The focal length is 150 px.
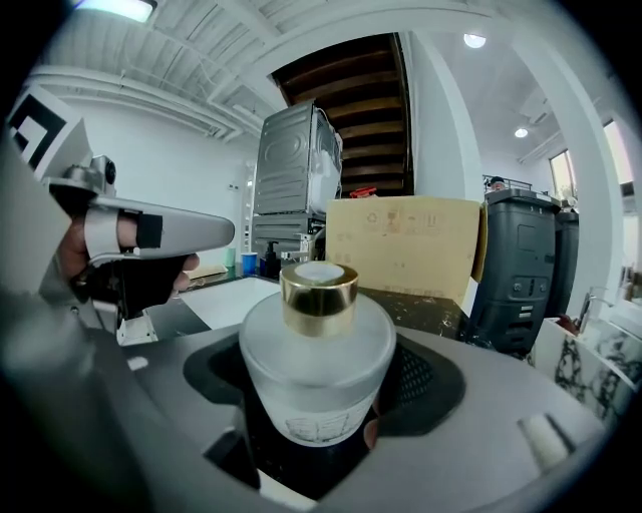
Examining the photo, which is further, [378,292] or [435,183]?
[435,183]

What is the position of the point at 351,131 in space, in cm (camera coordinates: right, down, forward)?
(35.0, -142.3, 153.0)

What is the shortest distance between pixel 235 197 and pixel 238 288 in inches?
95.99

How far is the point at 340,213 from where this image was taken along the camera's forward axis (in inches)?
20.38

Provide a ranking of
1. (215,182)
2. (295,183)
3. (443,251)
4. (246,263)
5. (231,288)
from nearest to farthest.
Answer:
(443,251), (231,288), (246,263), (295,183), (215,182)

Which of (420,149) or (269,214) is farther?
(420,149)

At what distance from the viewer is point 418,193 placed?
1.64 meters

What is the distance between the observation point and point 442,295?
40.9 cm

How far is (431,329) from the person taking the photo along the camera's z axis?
242 mm

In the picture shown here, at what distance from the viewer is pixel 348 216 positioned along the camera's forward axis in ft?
1.66

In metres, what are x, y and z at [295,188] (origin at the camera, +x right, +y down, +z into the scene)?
(-0.166, -0.385, 0.899)

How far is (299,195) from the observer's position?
890 mm

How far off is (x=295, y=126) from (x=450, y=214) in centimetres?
106.2

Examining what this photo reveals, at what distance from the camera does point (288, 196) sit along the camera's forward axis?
0.92 meters

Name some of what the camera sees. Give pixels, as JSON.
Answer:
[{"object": "gold cap", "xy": [319, 296]}, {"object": "squat frosted-glass bottle", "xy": [319, 362]}]

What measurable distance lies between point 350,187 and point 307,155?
1.60 meters

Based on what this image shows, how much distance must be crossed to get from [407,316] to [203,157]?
2.85 meters

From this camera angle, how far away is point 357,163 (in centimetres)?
198.3
